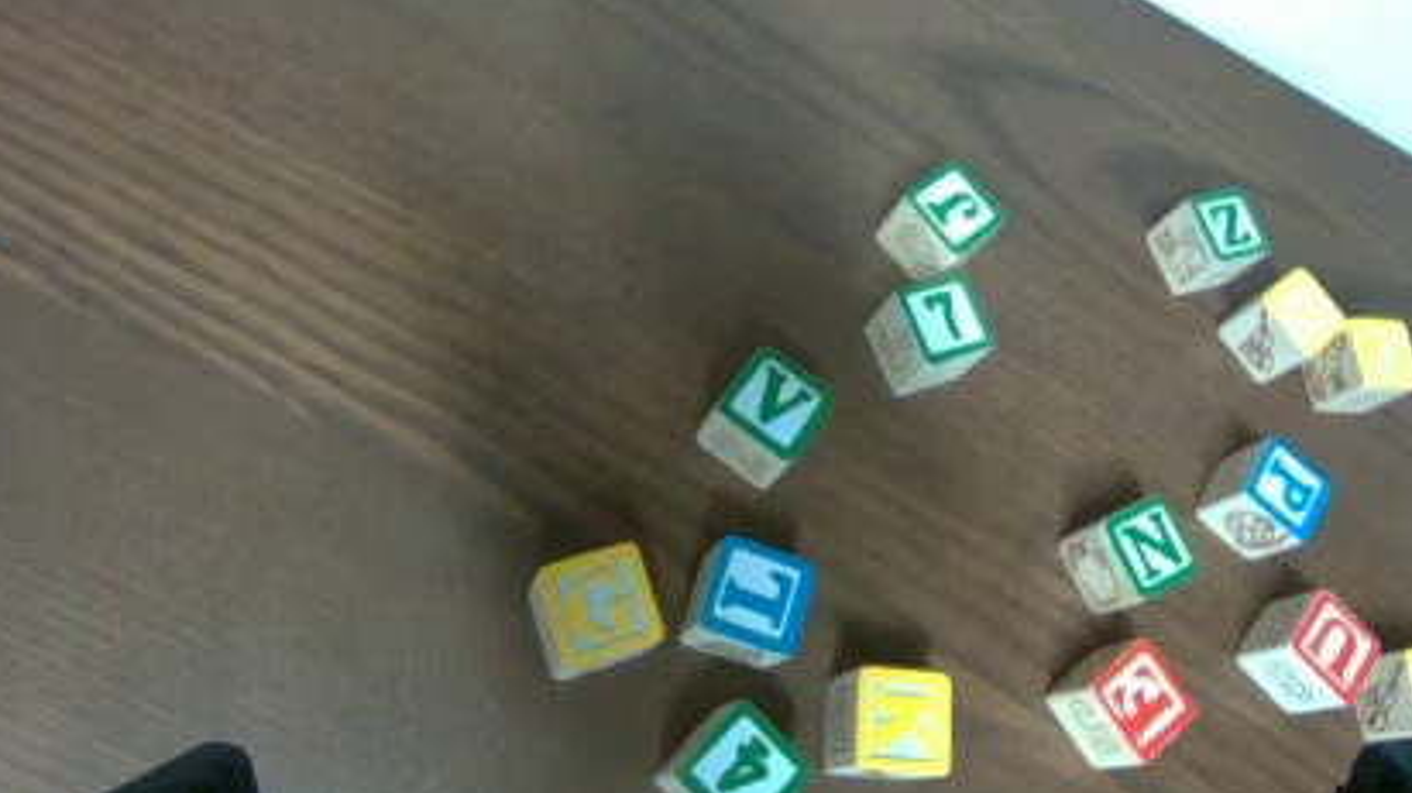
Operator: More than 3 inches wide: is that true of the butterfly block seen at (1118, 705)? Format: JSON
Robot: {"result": false}
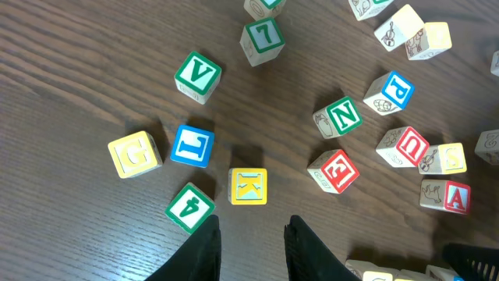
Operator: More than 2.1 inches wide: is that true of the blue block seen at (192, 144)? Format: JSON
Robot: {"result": false}
